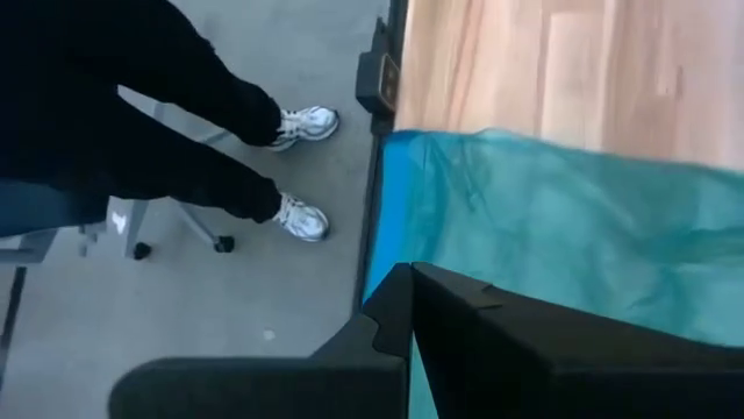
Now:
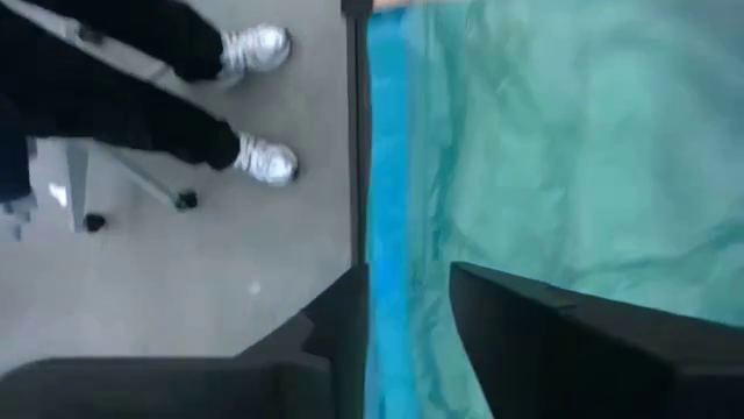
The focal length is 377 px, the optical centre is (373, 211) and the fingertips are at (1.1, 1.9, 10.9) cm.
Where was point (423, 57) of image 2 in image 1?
[421, 171]
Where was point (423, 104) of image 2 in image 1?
[418, 203]
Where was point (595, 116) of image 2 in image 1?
[535, 230]
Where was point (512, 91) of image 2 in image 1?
[479, 203]
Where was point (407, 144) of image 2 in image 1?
[403, 230]
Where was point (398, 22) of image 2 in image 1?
[407, 145]
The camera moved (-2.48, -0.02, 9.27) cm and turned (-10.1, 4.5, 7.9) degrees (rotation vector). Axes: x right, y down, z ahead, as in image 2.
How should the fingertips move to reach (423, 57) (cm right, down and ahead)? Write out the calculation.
Same point in image 1: (421, 171)
Lens distortion: small
Corrected for the turn = (421, 171) rotated by (10.1, -4.5, -7.9) degrees = (382, 98)
Shift in x = 382 - 423 = -41 px
Pixels from centre = 382 - 373 = 9 px
Depth = (focal length · move right - pixels from centre · move ahead) / shift = (377 · (-2.48) - 9 · 9.27) / (-41) = (-934.96 - 83.43) / (-41) = -1018.39 / (-41) = 24.8 cm
Right of the camera = (x - centre x) · depth / focal length = (423 - 373) · 24.8 / 377 = 3.3 cm
Down from the camera = (y - centre y) · depth / focal length = (57 - 211) · 24.8 / 377 = -10.1 cm
Offset = (right, down, depth) - fingertips = (3.3, -10.1, 24.8) - (1.1, 1.9, 10.9) = (2.2, -12.0, 13.9) cm
Would the fingertips close on that exact spot? no
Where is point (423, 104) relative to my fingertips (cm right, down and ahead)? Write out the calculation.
Same point in image 1: (418, 203)
Lens distortion: small
Corrected for the turn = (418, 203) rotated by (10.1, -4.5, -7.9) degrees = (383, 132)
Shift in x = 383 - 423 = -40 px
Pixels from centre = 383 - 373 = 10 px
Depth = (focal length · move right - pixels from centre · move ahead) / shift = (377 · (-2.48) - 10 · 9.27) / (-40) = (-934.96 - 92.7) / (-40) = -1027.66 / (-40) = 25.7 cm
Right of the camera = (x - centre x) · depth / focal length = (423 - 373) · 25.7 / 377 = 3.4 cm
Down from the camera = (y - centre y) · depth / focal length = (104 - 211) · 25.7 / 377 = -7.3 cm
Offset = (right, down, depth) - fingertips = (3.4, -7.3, 25.7) - (1.1, 1.9, 10.9) = (2.3, -9.2, 14.8) cm
Would the fingertips close on that exact spot? no
